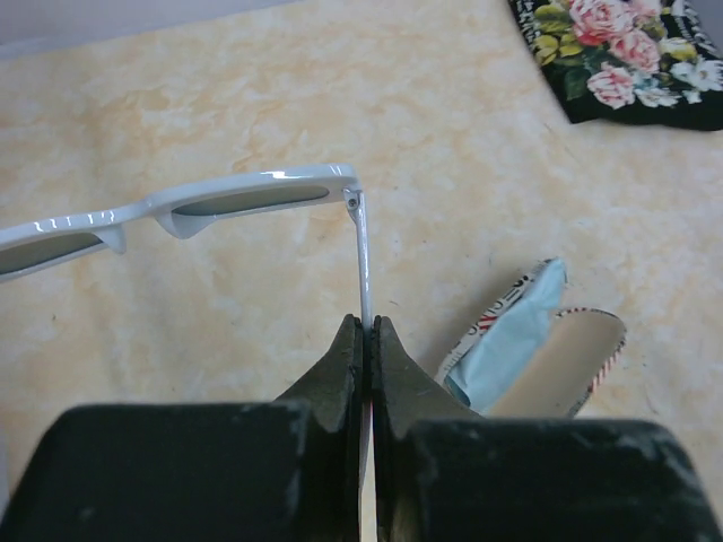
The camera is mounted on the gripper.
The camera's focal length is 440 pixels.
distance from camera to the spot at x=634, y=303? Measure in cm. 41.1 cm from the camera.
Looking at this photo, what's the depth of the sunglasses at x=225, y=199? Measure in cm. Estimated at 12.4 cm.
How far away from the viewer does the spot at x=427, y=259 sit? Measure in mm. About 390 mm.
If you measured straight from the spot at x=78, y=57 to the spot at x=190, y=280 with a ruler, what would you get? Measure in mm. approx 247 mm
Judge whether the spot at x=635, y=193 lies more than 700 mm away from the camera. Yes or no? No.
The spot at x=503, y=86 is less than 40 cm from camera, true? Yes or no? No.
